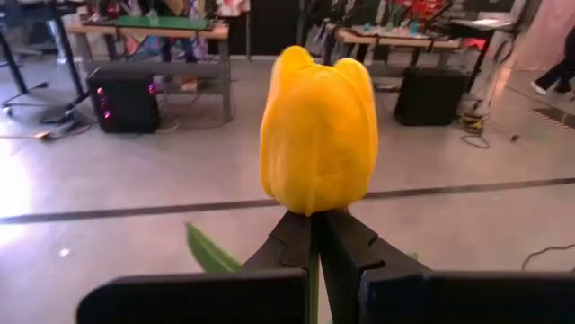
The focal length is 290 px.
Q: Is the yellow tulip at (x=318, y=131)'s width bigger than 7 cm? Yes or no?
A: no
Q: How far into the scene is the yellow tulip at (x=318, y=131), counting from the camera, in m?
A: 0.082
